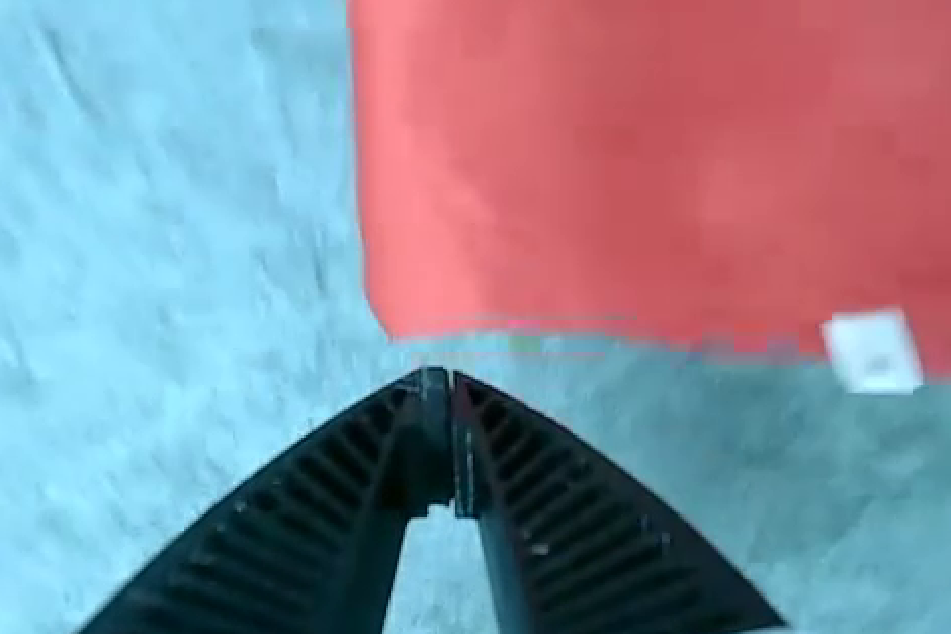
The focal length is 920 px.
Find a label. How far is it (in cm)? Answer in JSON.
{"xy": [869, 351], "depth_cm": 20.8}
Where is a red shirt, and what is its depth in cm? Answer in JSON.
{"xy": [731, 55], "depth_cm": 19.2}
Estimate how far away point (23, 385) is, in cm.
21.4
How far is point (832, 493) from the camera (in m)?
0.227
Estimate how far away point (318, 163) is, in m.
0.199
